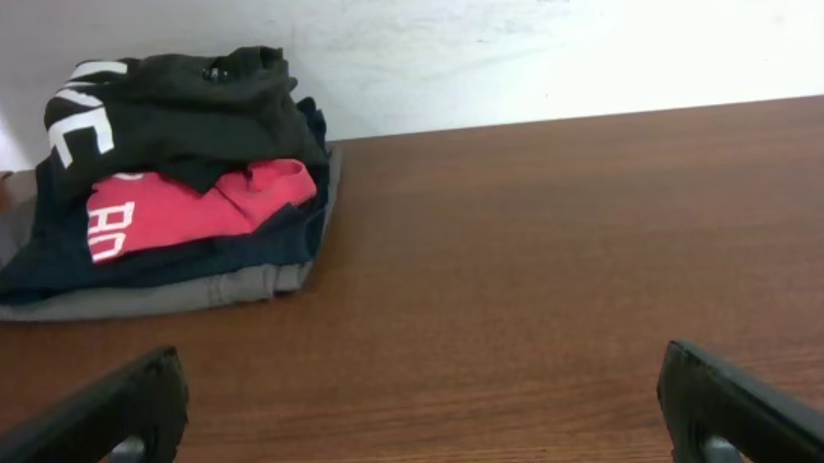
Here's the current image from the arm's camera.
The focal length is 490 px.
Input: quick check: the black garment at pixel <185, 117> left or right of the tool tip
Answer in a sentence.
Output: For alignment with the black garment at pixel <185, 117>, the direction of travel is left.
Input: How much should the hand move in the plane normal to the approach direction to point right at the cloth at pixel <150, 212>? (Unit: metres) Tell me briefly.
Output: Go 0.202 m to the left and 0.096 m down.
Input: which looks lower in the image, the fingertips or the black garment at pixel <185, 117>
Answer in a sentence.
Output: The fingertips are lower in the image.
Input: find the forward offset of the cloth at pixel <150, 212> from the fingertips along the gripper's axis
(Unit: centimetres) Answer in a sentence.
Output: The remaining forward travel before the fingers are even with the cloth at pixel <150, 212> is 24.5 cm.
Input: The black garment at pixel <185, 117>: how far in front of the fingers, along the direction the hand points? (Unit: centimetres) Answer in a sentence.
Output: Along where the gripper points, the separation between its tips and the black garment at pixel <185, 117> is 29.6 cm.
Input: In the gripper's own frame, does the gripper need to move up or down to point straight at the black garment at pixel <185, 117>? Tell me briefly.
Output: Go down.
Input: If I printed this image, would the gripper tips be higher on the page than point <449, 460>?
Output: Yes.
